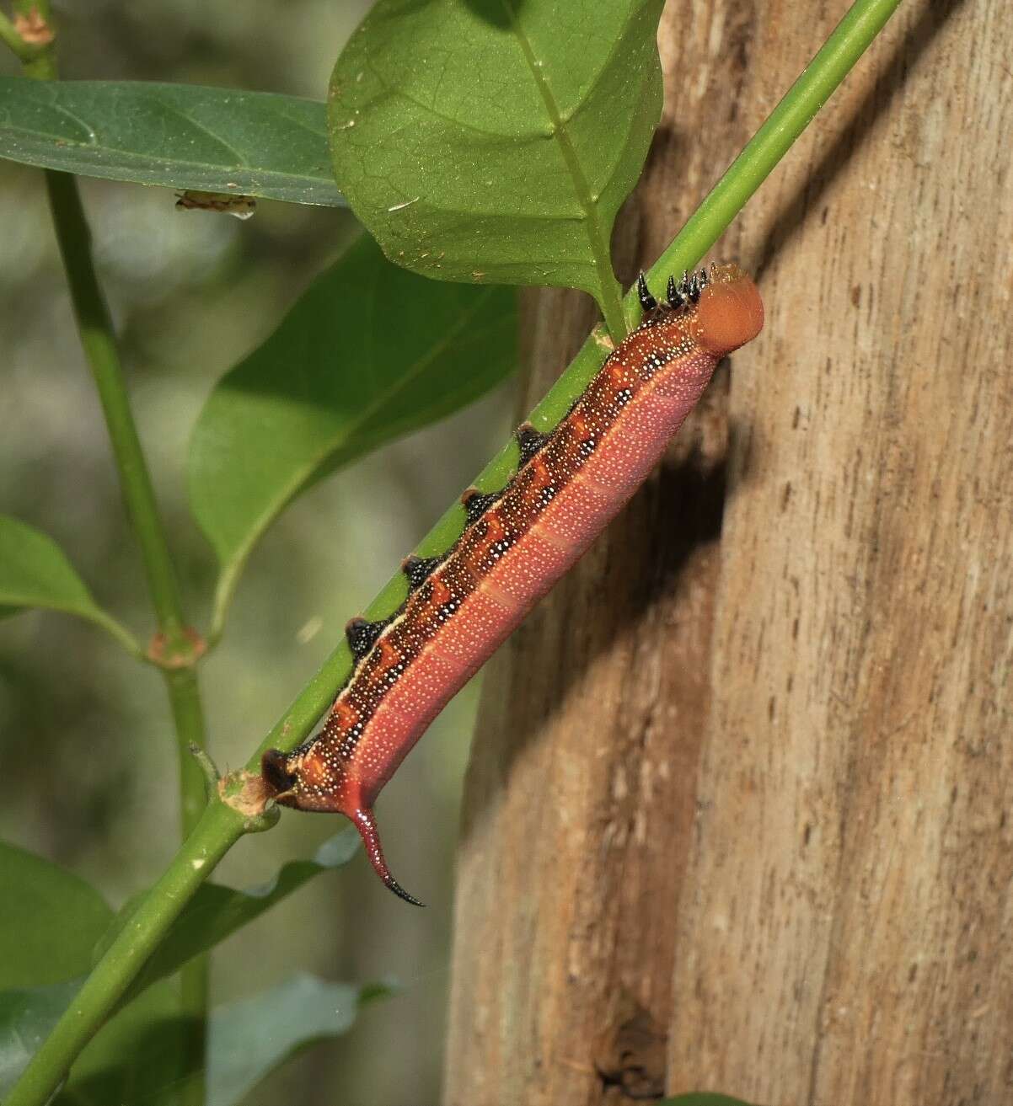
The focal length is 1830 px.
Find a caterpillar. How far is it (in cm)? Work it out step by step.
Pixel: (514, 548)
Edge pixels: (306, 809), (740, 270)
Apparent size = √((740 - 306)² + (809 - 270)²) = 692 px
Actual size ≈ 6.4 cm
Distance from the camera = focal length × actual size / apparent size = 1830 × 6.4 / 692 = 16.9 cm
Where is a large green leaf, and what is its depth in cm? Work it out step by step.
Pixel: (339, 388)
Edge pixels: (193, 508), (501, 289)
Apparent size = √((501 - 193)² + (508 - 289)²) = 378 px
Actual size ≈ 4.2 cm
Distance from the camera = focal length × actual size / apparent size = 1830 × 4.2 / 378 = 20.3 cm
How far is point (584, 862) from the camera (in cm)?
20.7
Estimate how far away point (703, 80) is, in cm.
18.4
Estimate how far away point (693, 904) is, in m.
0.20
